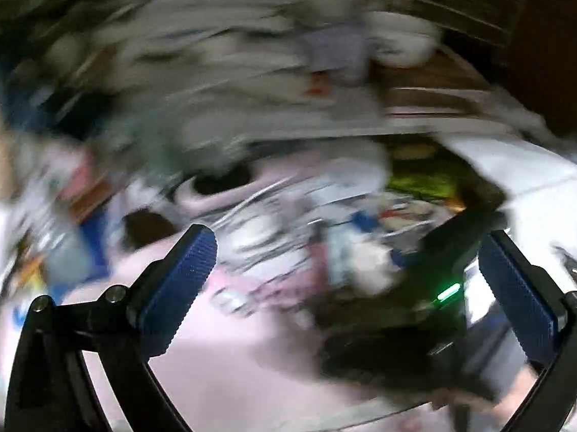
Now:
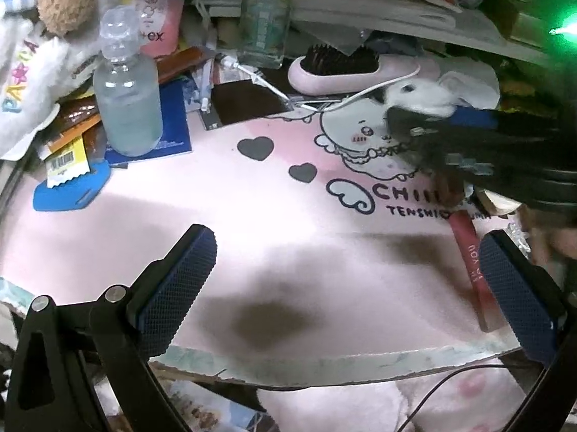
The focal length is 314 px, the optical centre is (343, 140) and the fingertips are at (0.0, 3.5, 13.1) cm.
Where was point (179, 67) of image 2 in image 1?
[94, 203]
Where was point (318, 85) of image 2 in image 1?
[205, 203]
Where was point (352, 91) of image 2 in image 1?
[236, 202]
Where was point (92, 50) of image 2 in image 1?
[25, 207]
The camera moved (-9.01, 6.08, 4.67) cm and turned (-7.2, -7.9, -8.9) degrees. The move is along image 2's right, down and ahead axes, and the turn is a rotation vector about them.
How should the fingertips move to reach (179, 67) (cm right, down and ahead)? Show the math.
Same point in image 1: (94, 203)
Lens distortion: too large to triangulate
Depth by eye ~ 25.4 cm
Right of the camera ~ -15.0 cm
Down from the camera ~ -6.7 cm
From the fingertips = (right, down, depth) - fingertips = (-15.0, -6.7, 25.4) - (0.0, 3.5, 13.1) = (-15.0, -10.2, 12.3) cm
Between the fingers? no
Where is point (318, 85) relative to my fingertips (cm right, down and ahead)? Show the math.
Same point in image 1: (205, 203)
Lens distortion: too large to triangulate
Depth by eye ~ 29.1 cm
Right of the camera = (x - centre x) * depth / focal length = (318 - 343) * 29.1 / 314 = -2.3 cm
Down from the camera = (y - centre y) * depth / focal length = (85 - 140) * 29.1 / 314 = -5.1 cm
From the fingertips = (right, down, depth) - fingertips = (-2.3, -5.1, 29.1) - (0.0, 3.5, 13.1) = (-2.3, -8.6, 16.0) cm
Between the fingers? no
